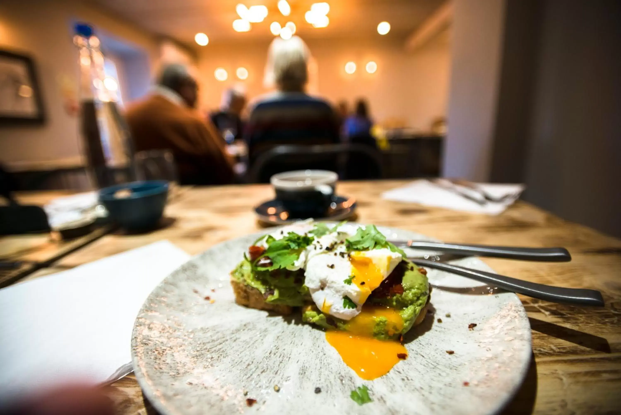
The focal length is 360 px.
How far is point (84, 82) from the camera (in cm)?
54.5
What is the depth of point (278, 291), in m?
0.29
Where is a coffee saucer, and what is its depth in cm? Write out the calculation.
Position in the image: (283, 216)
Edge pixels: (257, 214), (355, 208)
Apparent size = sqrt((355 - 257)^2 + (214 - 208)^2) = 98 px
Actual size: about 12.5 cm
Distance = focal length * actual size / apparent size = 360 * 12.5 / 98 = 45.9 cm
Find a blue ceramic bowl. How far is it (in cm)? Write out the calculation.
Position in the image: (136, 203)
Edge pixels: (104, 205), (166, 201)
Apparent size = sqrt((166 - 104)^2 + (205 - 201)^2) = 62 px
Actual size: about 7.8 cm
Distance = focal length * actual size / apparent size = 360 * 7.8 / 62 = 45.3 cm
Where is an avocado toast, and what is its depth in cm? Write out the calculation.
Position in the image: (333, 279)
Edge pixels: (240, 262), (428, 297)
Apparent size = sqrt((428 - 240)^2 + (297 - 262)^2) = 191 px
Actual size: about 14.7 cm
Distance = focal length * actual size / apparent size = 360 * 14.7 / 191 = 27.7 cm
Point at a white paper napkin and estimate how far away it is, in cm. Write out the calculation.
Position in the image: (454, 198)
Edge pixels: (382, 193), (517, 198)
Apparent size = sqrt((517 - 382)^2 + (198 - 193)^2) = 135 px
Actual size: about 20.4 cm
Distance = focal length * actual size / apparent size = 360 * 20.4 / 135 = 54.4 cm
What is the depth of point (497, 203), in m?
0.51
